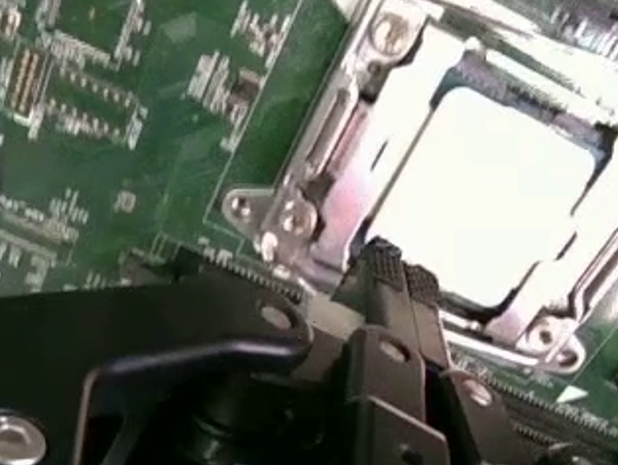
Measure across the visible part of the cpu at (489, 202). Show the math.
Physical size ~ 4.3 cm
Opposite edges: (408, 156), (562, 245)
Size in pixels = sqrt((562 - 408)**2 + (245 - 156)**2) = 178 px
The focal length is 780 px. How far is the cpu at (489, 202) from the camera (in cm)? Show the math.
Distance from the camera = focal length * physical size / size in pixels = 780 * 4.3 / 178 = 18.8 cm
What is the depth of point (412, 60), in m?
0.161
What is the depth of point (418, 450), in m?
0.094
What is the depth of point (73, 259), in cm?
19.6
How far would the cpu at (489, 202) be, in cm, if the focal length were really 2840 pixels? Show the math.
Distance from the camera = focal length * physical size / size in pixels = 2840 * 4.3 / 178 = 68.6 cm
